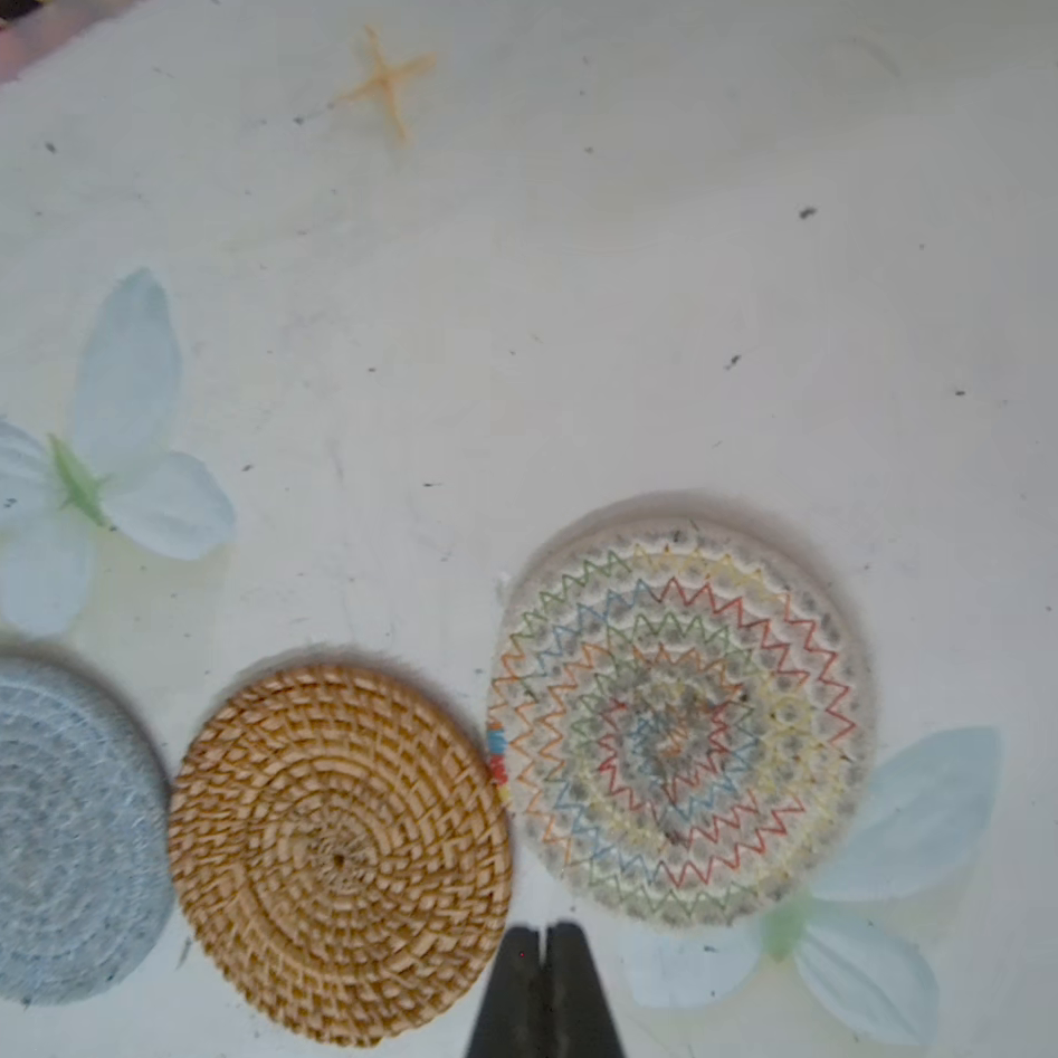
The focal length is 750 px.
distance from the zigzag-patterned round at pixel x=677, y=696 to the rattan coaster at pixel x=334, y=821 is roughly 4.3 inches
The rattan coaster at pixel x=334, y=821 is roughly 4.1 inches across.
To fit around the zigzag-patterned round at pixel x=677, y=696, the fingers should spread 4.1 inches.
